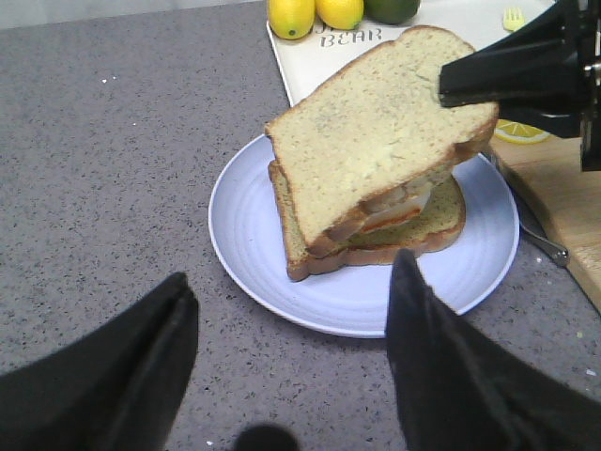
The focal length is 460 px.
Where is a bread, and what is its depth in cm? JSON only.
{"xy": [366, 146], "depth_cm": 29.3}
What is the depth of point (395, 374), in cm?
11.1
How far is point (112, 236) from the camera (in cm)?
37.2
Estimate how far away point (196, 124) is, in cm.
47.5
